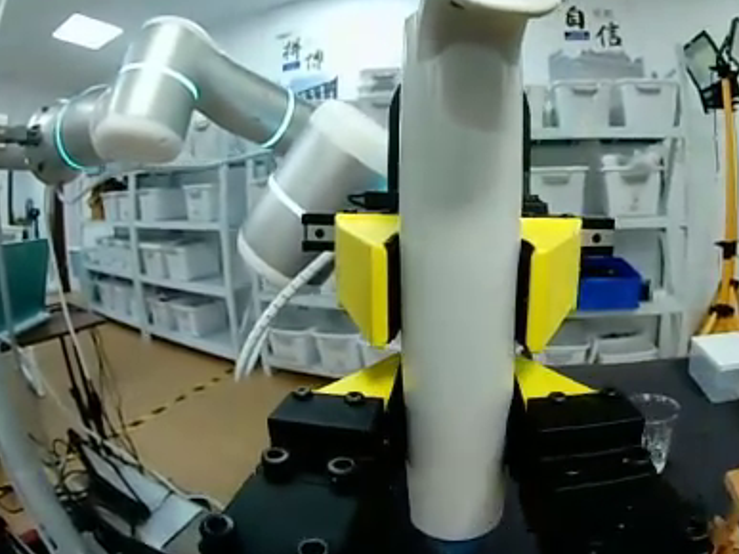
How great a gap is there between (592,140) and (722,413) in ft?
6.185

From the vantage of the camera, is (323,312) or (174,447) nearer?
(174,447)

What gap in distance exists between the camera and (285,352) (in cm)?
237.1

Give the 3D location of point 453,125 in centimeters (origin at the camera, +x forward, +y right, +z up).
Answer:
(6.2, 1.3, 2.5)

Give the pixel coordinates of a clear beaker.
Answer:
(659, 425)

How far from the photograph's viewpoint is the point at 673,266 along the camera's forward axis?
5.802ft

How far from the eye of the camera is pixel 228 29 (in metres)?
2.865

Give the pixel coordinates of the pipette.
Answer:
(461,245)

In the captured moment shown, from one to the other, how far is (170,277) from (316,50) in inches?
77.08

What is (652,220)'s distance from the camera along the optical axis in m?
1.459

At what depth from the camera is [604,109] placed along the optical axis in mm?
1498

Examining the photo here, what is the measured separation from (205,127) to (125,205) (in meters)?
1.256

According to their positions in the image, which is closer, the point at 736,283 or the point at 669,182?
the point at 736,283

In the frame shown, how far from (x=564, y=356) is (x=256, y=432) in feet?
5.030

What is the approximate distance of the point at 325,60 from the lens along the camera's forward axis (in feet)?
8.281

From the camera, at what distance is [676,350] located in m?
1.571

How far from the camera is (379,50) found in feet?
7.739

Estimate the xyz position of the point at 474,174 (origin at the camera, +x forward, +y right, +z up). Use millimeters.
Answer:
(64, 17, 17)
